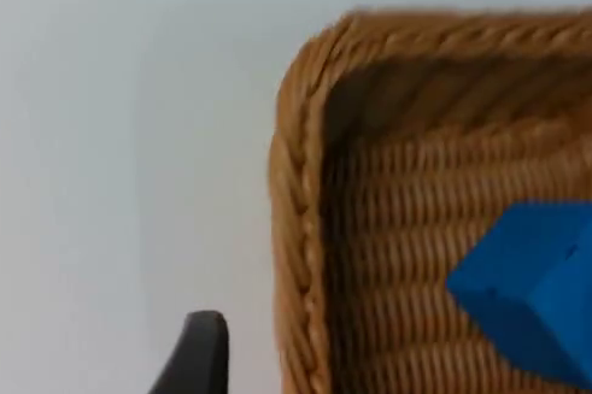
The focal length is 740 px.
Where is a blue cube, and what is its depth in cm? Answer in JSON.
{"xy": [525, 283], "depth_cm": 28.4}
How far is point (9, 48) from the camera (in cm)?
28.9
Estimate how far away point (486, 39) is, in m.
0.273
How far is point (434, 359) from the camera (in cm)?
32.9
